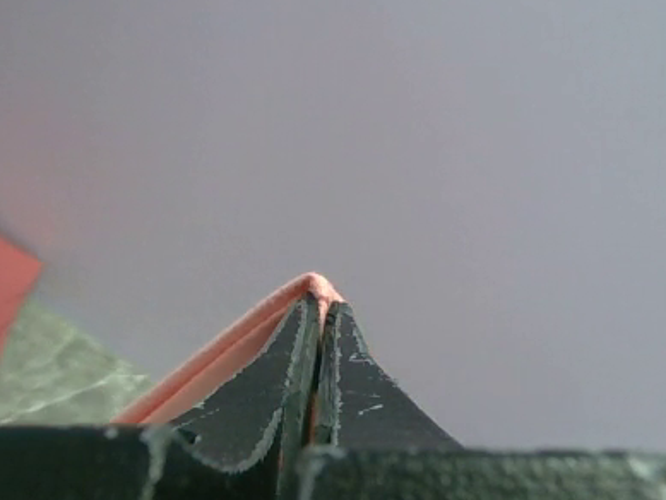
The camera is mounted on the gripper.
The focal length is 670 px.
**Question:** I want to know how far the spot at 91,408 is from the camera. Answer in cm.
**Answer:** 75.6 centimeters

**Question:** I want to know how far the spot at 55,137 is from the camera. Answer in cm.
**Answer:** 65.2 centimeters

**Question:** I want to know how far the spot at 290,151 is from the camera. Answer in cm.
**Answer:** 64.7 centimeters

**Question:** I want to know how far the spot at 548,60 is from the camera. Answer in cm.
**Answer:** 57.7 centimeters

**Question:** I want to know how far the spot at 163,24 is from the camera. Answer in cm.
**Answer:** 57.8 centimeters

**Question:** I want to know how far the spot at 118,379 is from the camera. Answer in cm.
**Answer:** 80.7 centimeters

